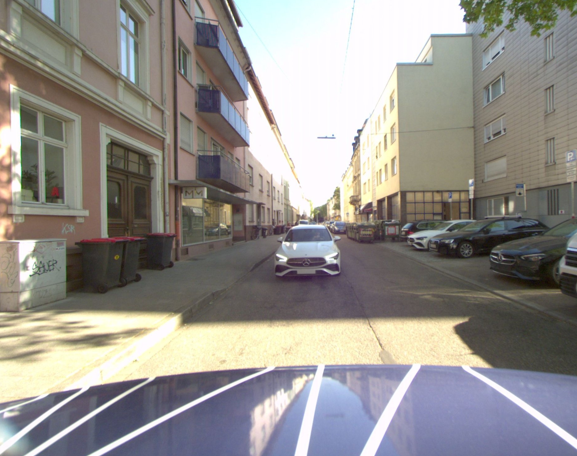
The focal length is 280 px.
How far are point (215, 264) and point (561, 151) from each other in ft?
56.8

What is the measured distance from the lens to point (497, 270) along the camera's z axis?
614 centimetres

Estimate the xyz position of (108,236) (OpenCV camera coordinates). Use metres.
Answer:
(-4.40, 0.21, 7.63)

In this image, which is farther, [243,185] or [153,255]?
[243,185]

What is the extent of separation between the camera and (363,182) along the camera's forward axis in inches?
1518

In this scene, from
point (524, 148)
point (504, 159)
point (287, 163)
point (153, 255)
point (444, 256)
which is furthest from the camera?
point (287, 163)

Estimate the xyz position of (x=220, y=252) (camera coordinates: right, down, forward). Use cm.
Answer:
(-320, 119, 1430)

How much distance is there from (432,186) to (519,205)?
6.11 metres

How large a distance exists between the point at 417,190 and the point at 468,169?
14.1ft

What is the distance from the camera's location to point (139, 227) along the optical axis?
8791 mm

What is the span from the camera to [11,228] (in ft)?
17.1

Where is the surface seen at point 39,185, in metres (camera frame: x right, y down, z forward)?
(-4.57, -0.79, 5.85)

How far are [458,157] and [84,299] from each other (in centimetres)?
2372

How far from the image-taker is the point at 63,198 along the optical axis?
631 centimetres

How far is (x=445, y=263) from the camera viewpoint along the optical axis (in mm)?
9964

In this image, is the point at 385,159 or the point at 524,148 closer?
the point at 524,148

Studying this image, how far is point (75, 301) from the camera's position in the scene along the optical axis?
596 centimetres

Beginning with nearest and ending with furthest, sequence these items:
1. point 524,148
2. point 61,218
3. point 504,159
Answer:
point 61,218 → point 524,148 → point 504,159

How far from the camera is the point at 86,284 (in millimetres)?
5925

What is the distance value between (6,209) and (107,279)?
1872mm

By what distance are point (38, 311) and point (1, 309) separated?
17.8 inches

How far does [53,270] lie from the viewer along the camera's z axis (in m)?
5.45
